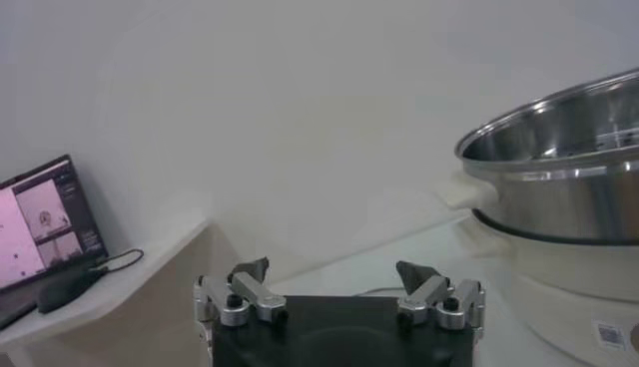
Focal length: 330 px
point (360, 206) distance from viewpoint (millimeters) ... 739
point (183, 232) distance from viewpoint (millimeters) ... 720
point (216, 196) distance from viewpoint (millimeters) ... 767
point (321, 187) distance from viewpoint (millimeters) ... 737
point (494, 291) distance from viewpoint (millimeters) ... 467
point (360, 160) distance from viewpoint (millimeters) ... 713
